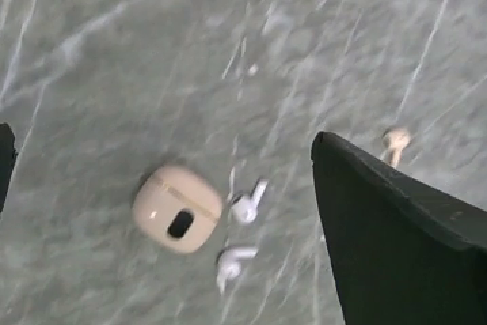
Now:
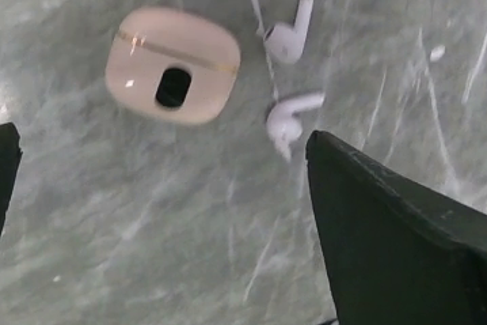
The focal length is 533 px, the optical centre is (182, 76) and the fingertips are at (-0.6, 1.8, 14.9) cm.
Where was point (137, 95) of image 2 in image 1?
[155, 223]
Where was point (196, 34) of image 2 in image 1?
[201, 190]
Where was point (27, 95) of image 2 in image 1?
[70, 206]
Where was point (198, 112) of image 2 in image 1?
[188, 244]
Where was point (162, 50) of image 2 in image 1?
[180, 197]
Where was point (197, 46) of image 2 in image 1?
[201, 199]
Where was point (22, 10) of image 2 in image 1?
[91, 144]
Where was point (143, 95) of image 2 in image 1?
[159, 225]
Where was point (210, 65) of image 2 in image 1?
[206, 214]
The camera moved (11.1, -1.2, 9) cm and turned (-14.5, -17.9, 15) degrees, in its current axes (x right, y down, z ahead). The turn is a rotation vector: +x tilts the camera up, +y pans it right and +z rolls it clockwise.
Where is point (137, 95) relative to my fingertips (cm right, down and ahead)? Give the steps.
Same point in image 1: (155, 223)
Lens distortion: small
Without the rotation = (155, 223) rotated by (14.5, 17.9, -15) degrees = (344, 68)
Shift in x = 344 - 137 = 207 px
Pixels from centre = 344 - 182 = 162 px
Depth = (focal length · move right - pixels from centre · move ahead) / shift = (533 · 11.1 - 162 · 9) / 207 = (5916.3 - 1458) / 207 = 4458.3 / 207 = 21.5 cm
Right of the camera = (x - centre x) · depth / focal length = (137 - 182) · 21.5 / 533 = -1.8 cm
Down from the camera = (y - centre y) · depth / focal length = (95 - 76) · 21.5 / 533 = 0.8 cm
Offset = (right, down, depth) - fingertips = (-1.8, 0.8, 21.5) - (-0.6, 1.8, 14.9) = (-1.2, -1.0, 6.6) cm
Between the fingers? no
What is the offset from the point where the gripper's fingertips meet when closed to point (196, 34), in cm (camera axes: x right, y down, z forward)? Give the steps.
Same point in image 1: (201, 190)
Lens distortion: small
Without the rotation = (201, 190) rotated by (14.5, 17.9, -15) degrees = (385, 25)
Shift in x = 385 - 196 = 189 px
Pixels from centre = 385 - 182 = 203 px
Depth = (focal length · move right - pixels from centre · move ahead) / shift = (533 · 11.1 - 203 · 9) / 189 = (5916.3 - 1827) / 189 = 4089.3 / 189 = 21.6 cm
Right of the camera = (x - centre x) · depth / focal length = (196 - 182) · 21.6 / 533 = 0.6 cm
Down from the camera = (y - centre y) · depth / focal length = (34 - 76) · 21.6 / 533 = -1.7 cm
Offset = (right, down, depth) - fingertips = (0.6, -1.7, 21.6) - (-0.6, 1.8, 14.9) = (1.2, -3.5, 6.7) cm
Between the fingers? no
